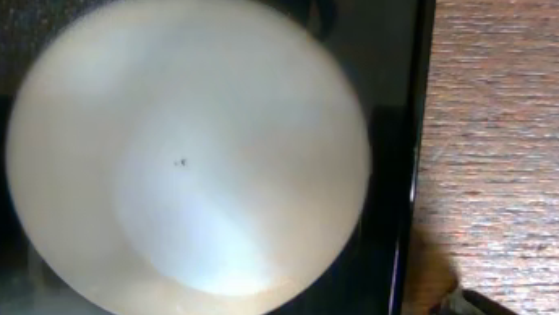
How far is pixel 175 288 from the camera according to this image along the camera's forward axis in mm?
87

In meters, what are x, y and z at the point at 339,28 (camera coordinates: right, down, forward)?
(0.008, -0.019, 0.078)

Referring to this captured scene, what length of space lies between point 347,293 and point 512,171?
35 mm

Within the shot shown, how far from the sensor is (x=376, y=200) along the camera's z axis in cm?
8.8

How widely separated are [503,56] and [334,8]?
0.031 m

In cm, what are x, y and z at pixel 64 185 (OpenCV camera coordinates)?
(-3.4, 0.5, 7.9)

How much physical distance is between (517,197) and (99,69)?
0.074 meters

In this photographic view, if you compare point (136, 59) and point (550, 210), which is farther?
point (550, 210)

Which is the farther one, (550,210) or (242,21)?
(550,210)

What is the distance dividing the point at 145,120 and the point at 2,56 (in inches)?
0.92

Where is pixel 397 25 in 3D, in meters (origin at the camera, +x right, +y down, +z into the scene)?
(0.017, -0.020, 0.080)

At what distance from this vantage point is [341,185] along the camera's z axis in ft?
0.281

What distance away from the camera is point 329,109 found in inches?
3.21

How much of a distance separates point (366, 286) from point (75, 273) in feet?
0.162

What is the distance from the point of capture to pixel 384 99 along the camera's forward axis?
0.083 metres

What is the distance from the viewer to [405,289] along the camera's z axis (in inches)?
3.98

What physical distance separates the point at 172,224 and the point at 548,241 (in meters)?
0.067

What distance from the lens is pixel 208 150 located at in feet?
0.260

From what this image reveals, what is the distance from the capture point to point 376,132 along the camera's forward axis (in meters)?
0.085

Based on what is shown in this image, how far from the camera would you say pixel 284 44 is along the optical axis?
0.254 feet
